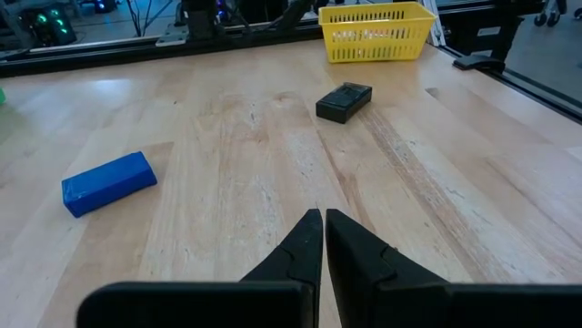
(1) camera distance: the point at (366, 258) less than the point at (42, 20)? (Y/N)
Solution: Y
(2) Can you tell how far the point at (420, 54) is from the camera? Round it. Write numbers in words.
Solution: Forty-three centimetres
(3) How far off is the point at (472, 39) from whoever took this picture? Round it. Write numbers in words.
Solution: Fifty-seven centimetres
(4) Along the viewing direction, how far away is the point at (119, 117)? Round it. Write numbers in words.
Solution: Thirty-four centimetres
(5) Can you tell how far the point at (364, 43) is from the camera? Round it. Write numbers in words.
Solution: Forty centimetres
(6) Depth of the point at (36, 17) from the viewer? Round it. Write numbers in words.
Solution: Three hundred thirty-nine centimetres
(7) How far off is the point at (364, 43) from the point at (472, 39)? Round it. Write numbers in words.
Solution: Thirty-one centimetres
